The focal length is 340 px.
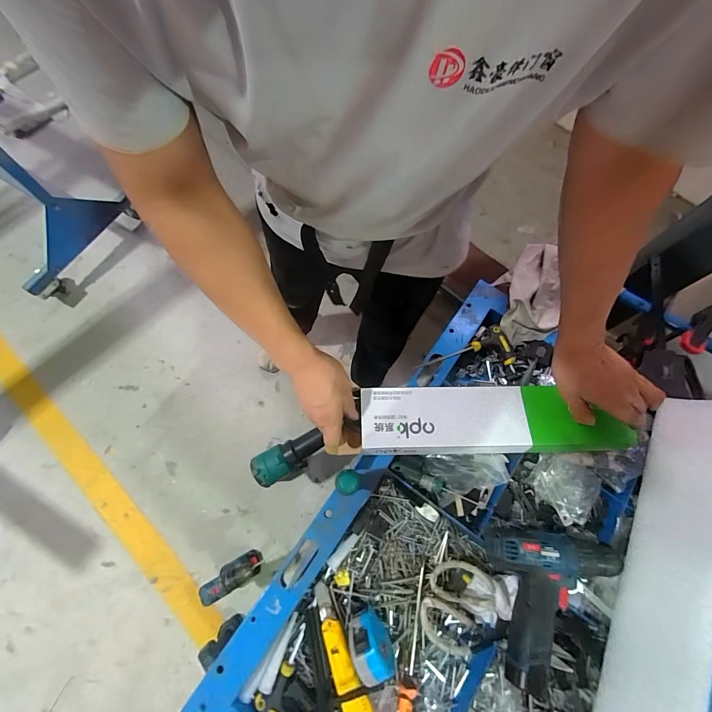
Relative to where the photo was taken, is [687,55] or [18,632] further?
[18,632]

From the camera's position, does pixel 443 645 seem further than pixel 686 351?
No

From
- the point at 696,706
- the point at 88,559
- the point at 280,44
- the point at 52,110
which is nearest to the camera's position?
the point at 280,44

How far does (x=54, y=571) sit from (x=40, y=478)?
1.018 ft

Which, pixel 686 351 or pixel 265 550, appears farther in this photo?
pixel 265 550

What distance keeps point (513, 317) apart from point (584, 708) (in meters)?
0.554

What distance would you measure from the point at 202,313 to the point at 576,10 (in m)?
1.499

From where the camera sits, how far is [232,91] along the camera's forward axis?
23.4cm

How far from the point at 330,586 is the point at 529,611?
268 mm

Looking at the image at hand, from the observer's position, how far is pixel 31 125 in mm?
1693

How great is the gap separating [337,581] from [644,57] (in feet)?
2.070

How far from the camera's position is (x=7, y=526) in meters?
1.134

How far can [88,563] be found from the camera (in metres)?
1.154

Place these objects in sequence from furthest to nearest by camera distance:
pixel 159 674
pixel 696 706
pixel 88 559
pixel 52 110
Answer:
1. pixel 52 110
2. pixel 88 559
3. pixel 159 674
4. pixel 696 706

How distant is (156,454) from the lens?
1257 millimetres

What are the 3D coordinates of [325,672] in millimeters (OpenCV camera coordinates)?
(-41, 428, 458)

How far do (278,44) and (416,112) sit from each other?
101mm

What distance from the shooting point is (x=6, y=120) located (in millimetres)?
1619

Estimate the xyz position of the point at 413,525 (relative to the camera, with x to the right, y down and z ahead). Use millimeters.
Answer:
(89, 262, 524)

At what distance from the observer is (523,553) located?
456mm

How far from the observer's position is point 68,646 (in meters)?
1.063

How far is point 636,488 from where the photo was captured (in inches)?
20.44

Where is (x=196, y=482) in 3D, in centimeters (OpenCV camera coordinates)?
(-57.8, 45.9, 122.8)
